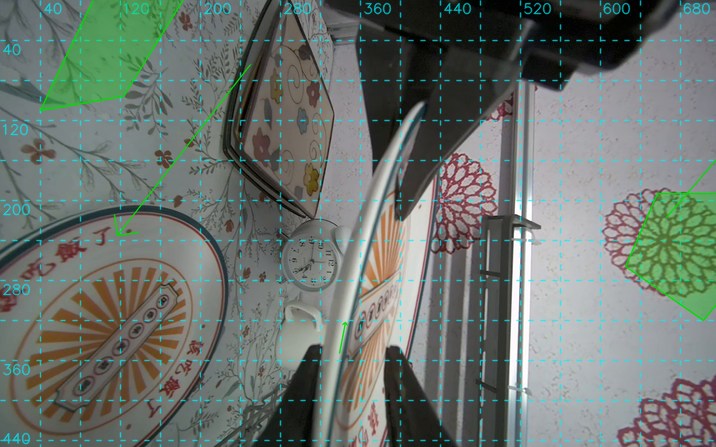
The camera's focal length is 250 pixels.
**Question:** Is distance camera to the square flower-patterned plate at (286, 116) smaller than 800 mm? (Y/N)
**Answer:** Y

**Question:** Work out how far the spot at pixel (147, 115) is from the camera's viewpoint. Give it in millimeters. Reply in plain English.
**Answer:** Maybe 216 mm.

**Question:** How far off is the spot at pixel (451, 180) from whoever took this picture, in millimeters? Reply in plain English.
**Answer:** 533 mm, roughly.

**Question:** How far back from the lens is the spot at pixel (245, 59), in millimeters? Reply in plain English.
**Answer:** Roughly 283 mm from the viewpoint.

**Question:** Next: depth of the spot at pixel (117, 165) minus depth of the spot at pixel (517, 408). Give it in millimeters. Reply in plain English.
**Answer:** My estimate is -218 mm.

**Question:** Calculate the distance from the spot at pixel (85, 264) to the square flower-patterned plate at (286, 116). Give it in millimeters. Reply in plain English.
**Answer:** About 254 mm apart.

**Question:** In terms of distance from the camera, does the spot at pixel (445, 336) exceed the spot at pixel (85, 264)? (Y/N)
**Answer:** Y

